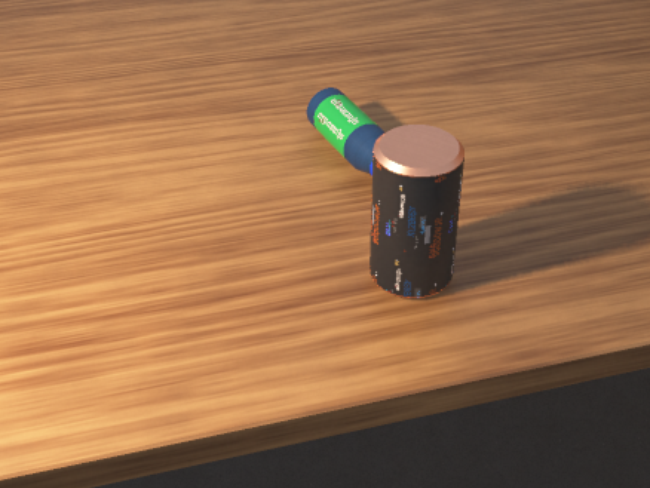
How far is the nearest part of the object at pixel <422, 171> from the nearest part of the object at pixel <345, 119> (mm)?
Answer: 74 millimetres
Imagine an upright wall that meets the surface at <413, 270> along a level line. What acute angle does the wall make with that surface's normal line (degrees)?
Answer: 90°
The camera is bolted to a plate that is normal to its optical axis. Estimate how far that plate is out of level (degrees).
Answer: 51°
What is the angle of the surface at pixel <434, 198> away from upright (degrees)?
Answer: 0°
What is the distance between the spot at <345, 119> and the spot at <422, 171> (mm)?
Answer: 220 millimetres
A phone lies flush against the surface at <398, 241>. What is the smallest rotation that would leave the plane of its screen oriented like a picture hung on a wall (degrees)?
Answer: 0°
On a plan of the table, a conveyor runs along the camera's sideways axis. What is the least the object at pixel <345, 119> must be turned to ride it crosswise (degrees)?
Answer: 28°
